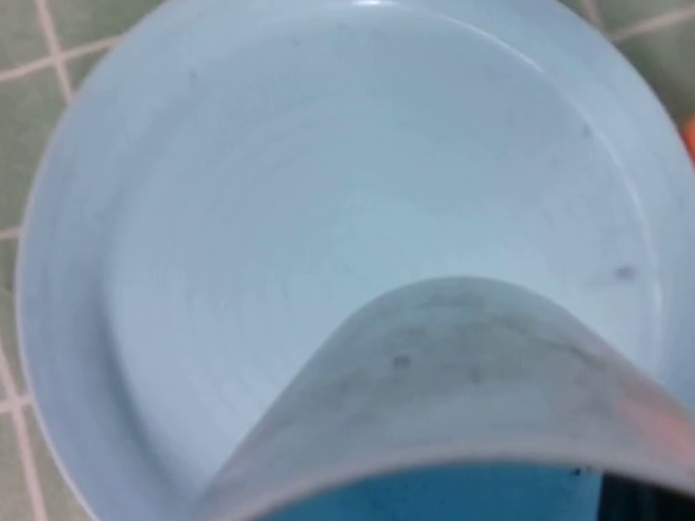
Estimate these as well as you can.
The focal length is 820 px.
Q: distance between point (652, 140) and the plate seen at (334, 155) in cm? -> 9.4 centimeters.
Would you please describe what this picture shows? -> A pale blue round dish sits on a green tiled surface with light grout lines, with a curved, smudged greyish object that has a blue interior in front of it at the bottom, and a bit of orange at the right edge.
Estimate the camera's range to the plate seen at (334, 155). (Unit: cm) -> 25.2 centimeters.
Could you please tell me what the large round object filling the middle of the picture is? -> It is a pale blue round plate or shallow dish with a raised rim.
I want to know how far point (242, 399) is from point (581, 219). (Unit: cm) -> 11.5 centimeters.
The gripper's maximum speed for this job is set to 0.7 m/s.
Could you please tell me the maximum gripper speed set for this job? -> 0.7 m/s
